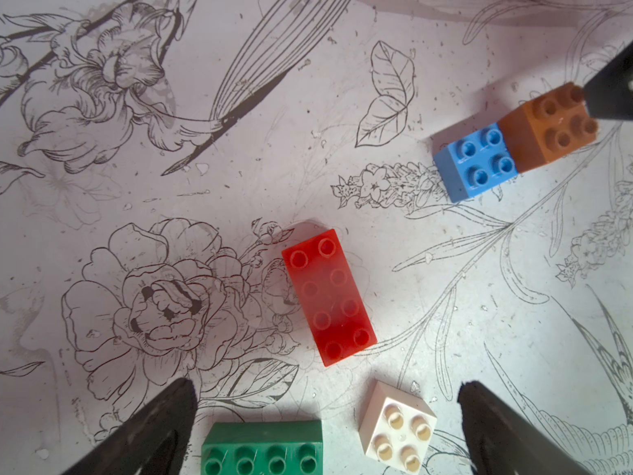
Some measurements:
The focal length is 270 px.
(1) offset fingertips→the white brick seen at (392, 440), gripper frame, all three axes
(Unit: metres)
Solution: I'd say 0.034 m right, 0.071 m down and 0.026 m forward.
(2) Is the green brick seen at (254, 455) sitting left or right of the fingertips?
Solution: Pretty sure it's left.
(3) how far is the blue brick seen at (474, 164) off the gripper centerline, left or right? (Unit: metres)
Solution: Around 0.083 m right.
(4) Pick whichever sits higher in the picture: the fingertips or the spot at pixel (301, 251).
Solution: In the picture, the spot at pixel (301, 251) appears higher than the fingertips.
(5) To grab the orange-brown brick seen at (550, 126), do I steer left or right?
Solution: Going by the photo, right.
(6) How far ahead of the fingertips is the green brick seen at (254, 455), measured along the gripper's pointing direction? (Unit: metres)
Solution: Roughly 0.019 m ahead of the tips.
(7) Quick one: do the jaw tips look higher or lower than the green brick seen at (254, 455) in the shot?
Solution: The jaw tips are higher in the shot.
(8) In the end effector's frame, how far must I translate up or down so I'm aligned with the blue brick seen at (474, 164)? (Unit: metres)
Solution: The TCP, moving up or down in gripper coordinates to center on the blue brick seen at (474, 164), needs to go 0.054 m up.
